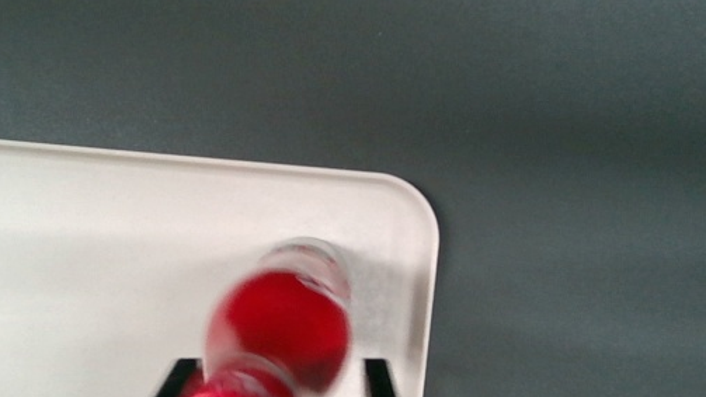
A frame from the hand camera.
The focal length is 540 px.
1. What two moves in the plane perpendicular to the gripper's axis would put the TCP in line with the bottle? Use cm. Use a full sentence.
Lining up the fingers on the bottle means moving them 0.1 cm to the right and 1.3 cm up.
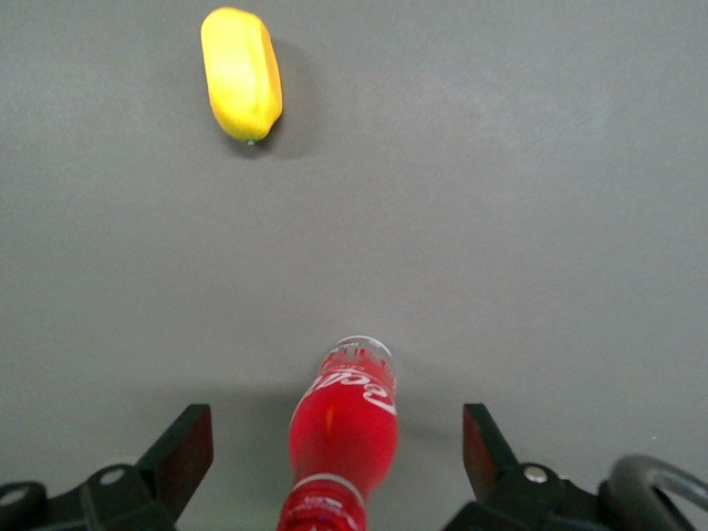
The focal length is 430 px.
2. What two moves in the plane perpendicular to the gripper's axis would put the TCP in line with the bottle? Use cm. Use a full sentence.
Lining up the fingers on the bottle means moving them 0.4 cm to the right and 1.2 cm down.
